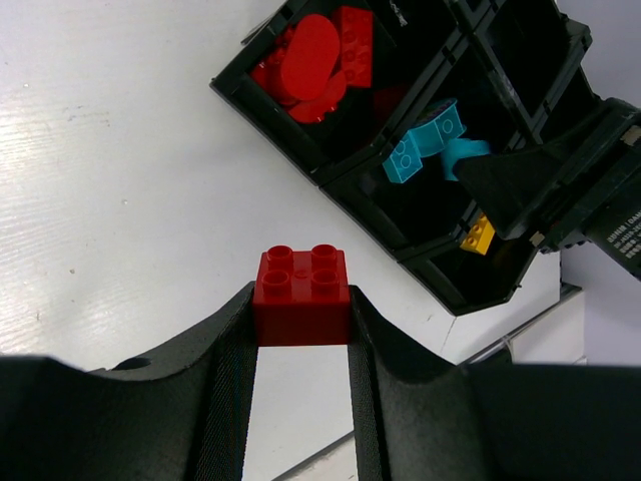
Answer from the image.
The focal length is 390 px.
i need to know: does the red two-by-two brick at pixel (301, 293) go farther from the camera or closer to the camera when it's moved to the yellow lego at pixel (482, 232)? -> farther
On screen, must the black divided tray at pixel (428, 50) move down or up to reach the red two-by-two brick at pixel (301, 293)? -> down
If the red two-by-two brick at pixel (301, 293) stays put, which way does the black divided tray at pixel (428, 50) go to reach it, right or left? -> left
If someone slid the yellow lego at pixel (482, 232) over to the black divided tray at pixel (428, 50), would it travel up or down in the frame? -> up
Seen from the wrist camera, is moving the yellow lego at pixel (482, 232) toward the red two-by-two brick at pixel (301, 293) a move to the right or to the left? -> left
